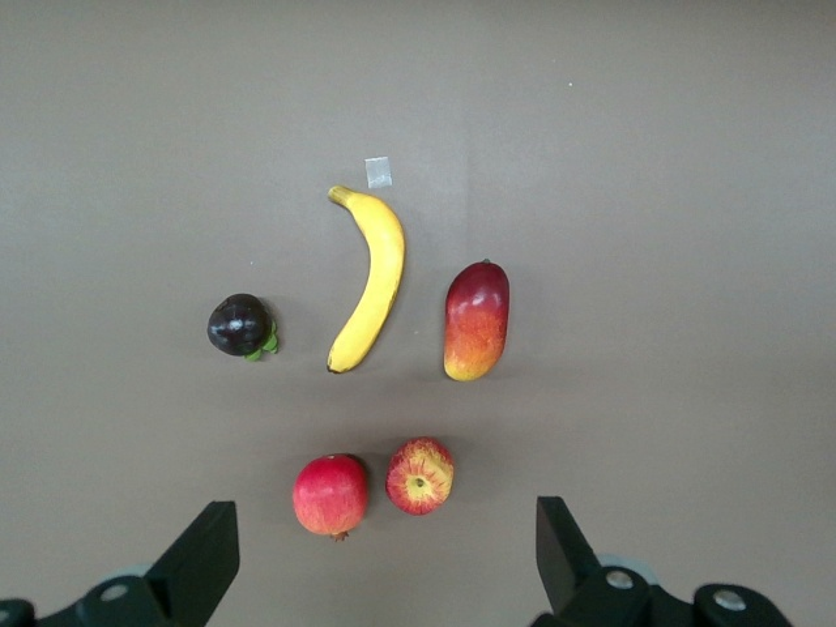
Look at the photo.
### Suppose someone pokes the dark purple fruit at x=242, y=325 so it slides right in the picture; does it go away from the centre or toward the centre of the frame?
toward the centre

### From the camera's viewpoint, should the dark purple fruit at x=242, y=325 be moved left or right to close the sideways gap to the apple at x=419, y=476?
right

